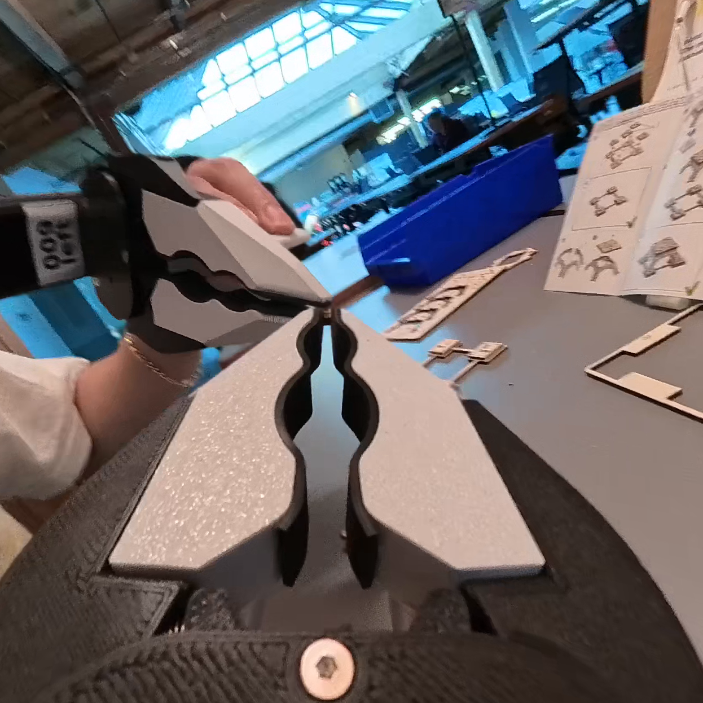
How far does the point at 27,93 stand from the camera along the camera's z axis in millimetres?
4394

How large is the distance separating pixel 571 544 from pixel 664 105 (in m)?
0.45

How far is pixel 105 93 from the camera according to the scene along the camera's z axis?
4.56 m

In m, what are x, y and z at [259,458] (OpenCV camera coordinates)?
(-0.017, 0.019, 0.080)

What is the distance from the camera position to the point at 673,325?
30.6 centimetres

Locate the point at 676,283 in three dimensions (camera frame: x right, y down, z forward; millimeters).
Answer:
(222, -46, 325)

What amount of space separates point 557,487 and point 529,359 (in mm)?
304

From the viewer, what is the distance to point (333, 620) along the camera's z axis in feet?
0.75

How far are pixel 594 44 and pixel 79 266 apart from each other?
19.987ft

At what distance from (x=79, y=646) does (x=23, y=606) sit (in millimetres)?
10

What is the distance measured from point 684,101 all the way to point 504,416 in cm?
29.0

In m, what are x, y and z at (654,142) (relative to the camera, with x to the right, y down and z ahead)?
(0.244, -0.169, 0.384)

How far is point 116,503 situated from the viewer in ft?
0.23

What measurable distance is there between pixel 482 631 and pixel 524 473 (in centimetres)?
2.8

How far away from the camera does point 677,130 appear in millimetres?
369

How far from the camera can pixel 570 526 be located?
0.234 ft

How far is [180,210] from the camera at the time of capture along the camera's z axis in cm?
17.9

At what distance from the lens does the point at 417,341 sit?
0.52m
